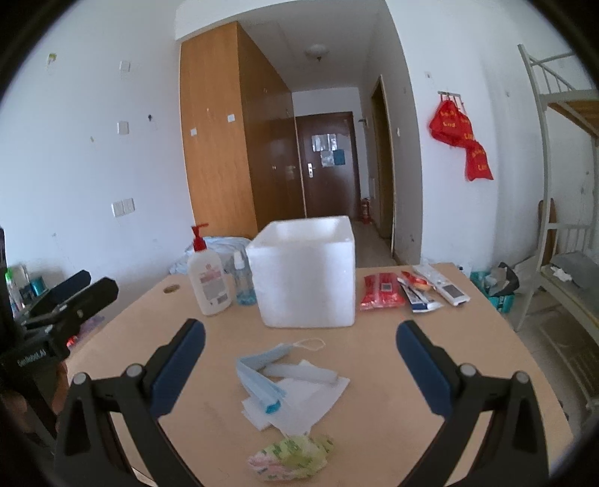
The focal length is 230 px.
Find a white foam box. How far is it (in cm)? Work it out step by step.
Pixel: (302, 262)
Opposite edges: (252, 276), (354, 270)
Size in the image = sqrt((354 - 252)**2 + (276 - 270)**2) = 102 px
True size ~ 16.6 cm
Distance = focal length * true size / size in the image = 230 * 16.6 / 102 = 37.4 cm
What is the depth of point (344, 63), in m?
2.27
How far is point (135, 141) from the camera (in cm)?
109.9
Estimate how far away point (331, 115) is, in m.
3.48
